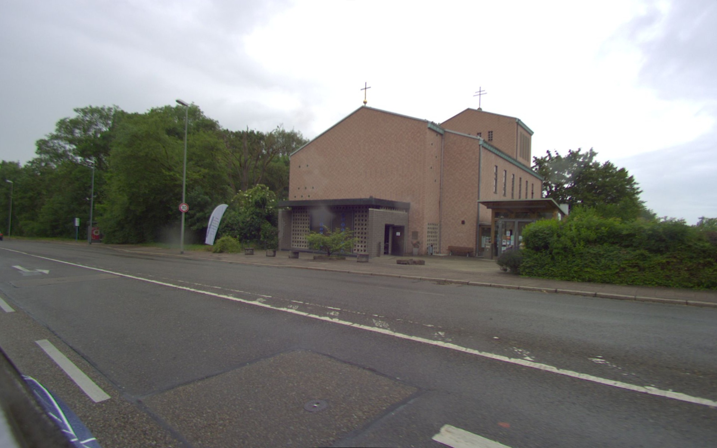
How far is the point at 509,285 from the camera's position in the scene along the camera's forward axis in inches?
441

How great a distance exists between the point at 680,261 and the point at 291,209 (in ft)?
90.9

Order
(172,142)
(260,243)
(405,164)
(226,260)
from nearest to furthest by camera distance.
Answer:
(226,260) < (405,164) < (260,243) < (172,142)

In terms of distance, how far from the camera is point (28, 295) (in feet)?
27.9

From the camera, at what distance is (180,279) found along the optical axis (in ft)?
35.9

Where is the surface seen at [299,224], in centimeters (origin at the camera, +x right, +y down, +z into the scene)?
(-442, 17, 3064)

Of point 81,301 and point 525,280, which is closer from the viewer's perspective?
point 81,301

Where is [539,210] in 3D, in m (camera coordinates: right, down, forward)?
(12.54, -0.83, 25.07)

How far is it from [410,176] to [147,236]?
30965mm

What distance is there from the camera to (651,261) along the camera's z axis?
11.1m

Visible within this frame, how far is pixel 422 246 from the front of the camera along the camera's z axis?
2759 cm

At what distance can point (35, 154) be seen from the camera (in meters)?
60.2

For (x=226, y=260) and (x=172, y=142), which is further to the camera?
(x=172, y=142)

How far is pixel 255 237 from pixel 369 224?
12.4m

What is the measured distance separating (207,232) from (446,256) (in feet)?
71.0

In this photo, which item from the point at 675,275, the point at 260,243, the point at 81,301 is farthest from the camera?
the point at 260,243

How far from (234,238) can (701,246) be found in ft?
95.0

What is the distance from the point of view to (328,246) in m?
20.9

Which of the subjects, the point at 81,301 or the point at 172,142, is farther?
the point at 172,142

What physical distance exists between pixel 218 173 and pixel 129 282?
27.5 metres

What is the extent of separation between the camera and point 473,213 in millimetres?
27861

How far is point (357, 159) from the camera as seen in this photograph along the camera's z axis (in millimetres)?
31725

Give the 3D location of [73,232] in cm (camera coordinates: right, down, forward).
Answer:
(-4626, 157, 6161)
